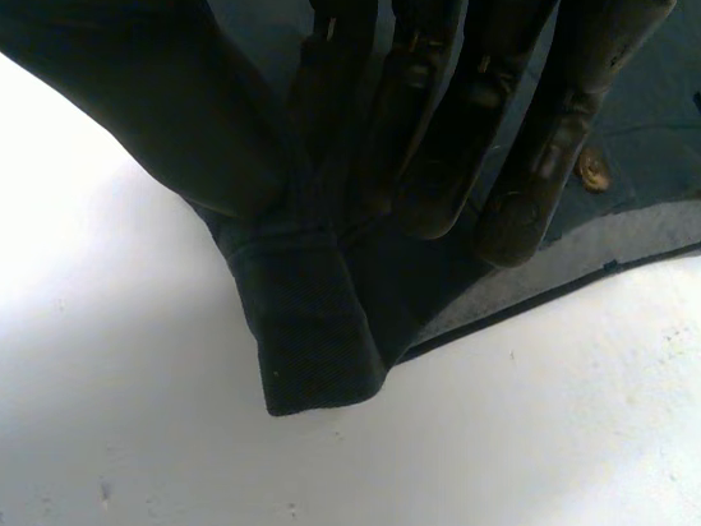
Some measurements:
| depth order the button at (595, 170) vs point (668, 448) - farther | the button at (595, 170) |
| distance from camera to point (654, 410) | 7.3 inches |
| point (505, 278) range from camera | 7.5 inches |
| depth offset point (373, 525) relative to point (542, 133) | 1.1 inches |
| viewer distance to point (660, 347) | 7.9 inches |
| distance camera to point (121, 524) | 5.1 inches |
